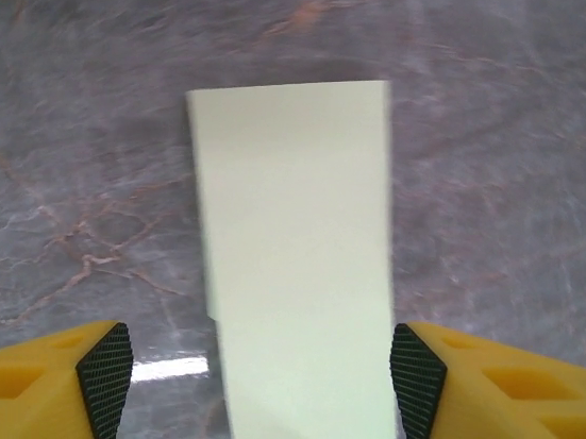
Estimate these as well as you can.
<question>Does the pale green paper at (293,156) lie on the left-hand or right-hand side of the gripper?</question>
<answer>My answer: right.</answer>
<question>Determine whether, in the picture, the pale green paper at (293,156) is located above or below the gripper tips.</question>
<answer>In the picture, the pale green paper at (293,156) is above the gripper tips.</answer>
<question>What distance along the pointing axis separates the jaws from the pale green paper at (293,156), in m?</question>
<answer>Something like 0.111m.</answer>
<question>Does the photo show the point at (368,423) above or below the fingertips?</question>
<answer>The point at (368,423) appears below the fingertips in the photo.</answer>
